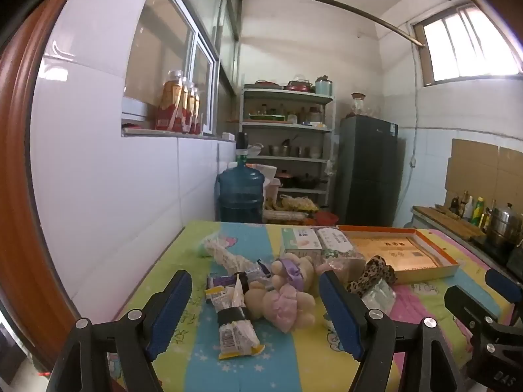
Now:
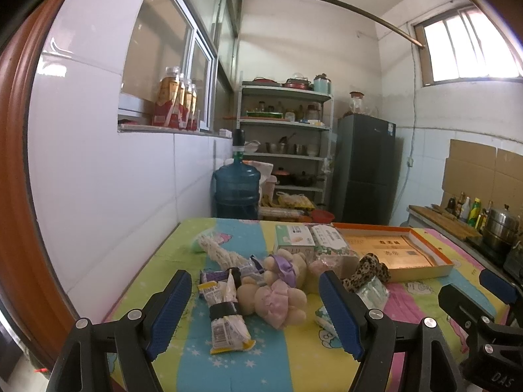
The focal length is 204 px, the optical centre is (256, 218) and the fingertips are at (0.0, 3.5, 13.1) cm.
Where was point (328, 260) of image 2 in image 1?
[336, 263]
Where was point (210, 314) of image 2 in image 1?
[218, 319]
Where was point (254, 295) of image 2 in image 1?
[262, 300]
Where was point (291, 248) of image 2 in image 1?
[298, 251]
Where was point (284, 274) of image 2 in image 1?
[293, 278]
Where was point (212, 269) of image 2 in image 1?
[218, 274]
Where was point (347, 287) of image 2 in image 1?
[354, 289]
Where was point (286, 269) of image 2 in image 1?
[294, 273]
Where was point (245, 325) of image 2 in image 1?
[253, 330]
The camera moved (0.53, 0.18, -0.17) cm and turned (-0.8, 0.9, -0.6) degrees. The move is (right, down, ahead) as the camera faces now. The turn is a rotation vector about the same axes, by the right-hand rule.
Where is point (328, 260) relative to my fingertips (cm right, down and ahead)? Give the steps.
Match in image 1: (336, 263)
Lens distortion: small
Corrected for the turn = (336, 263) rotated by (0.8, -0.9, 0.6) degrees = (332, 261)
Shift in x = 332 - 328 = 4 px, too small to triangulate
Estimated depth ≈ 31.0 cm
Right of the camera ≈ 11.6 cm
Down from the camera ≈ 6.8 cm
Offset = (right, down, depth) - fingertips = (11.6, 6.8, 31.0) - (0.0, 3.5, 13.1) = (11.6, 3.3, 17.9) cm
Between the fingers? no
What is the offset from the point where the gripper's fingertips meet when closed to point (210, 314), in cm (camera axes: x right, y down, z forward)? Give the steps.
Match in image 1: (218, 319)
Lens distortion: too large to triangulate
Estimated depth ≈ 23.9 cm
Right of the camera ≈ -6.0 cm
Down from the camera ≈ 12.5 cm
Offset = (right, down, depth) - fingertips = (-6.0, 12.5, 23.9) - (0.0, 3.5, 13.1) = (-6.0, 9.0, 10.8) cm
Between the fingers? no
